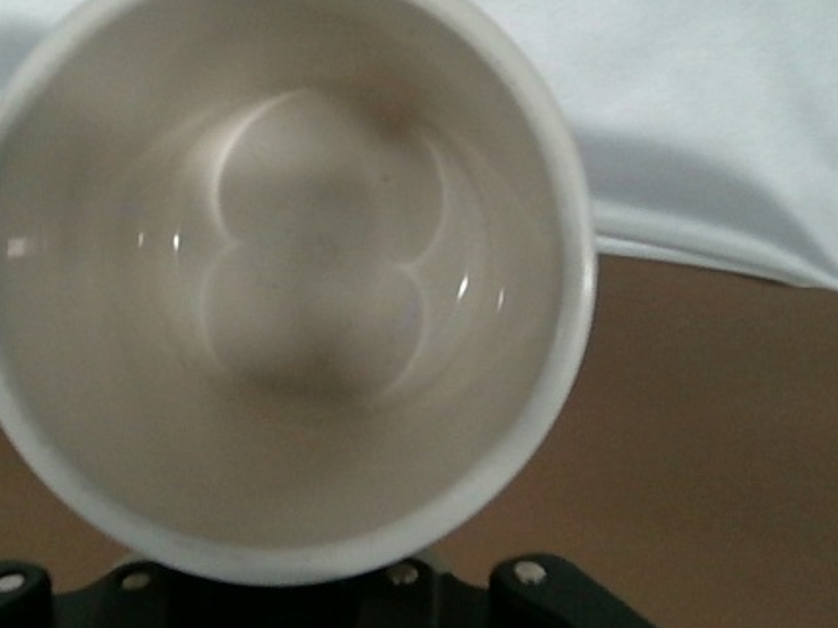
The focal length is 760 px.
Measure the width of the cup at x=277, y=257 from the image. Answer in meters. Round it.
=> About 0.10 m across.
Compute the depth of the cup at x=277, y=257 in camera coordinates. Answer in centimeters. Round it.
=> The camera is 19 cm from the cup at x=277, y=257.
